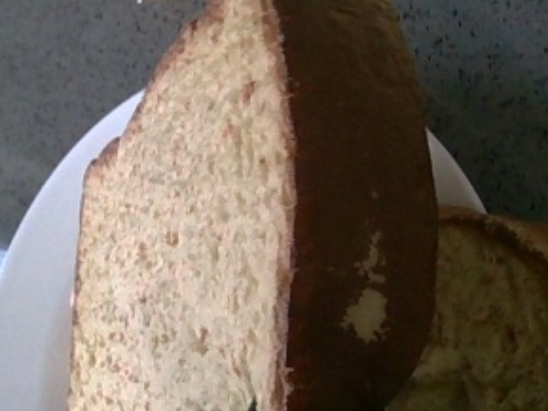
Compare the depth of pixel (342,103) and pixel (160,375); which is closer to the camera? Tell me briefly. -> Pixel (342,103), I think.
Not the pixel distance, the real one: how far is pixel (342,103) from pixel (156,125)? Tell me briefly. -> Estimated: 6.1 centimetres.
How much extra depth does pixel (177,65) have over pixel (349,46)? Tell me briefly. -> Roughly 3.8 centimetres.
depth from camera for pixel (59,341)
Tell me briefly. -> Somewhere near 25.9 centimetres.
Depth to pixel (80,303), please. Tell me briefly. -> Somewhere near 18.9 centimetres.
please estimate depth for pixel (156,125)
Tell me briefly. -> 14.6 centimetres, roughly.
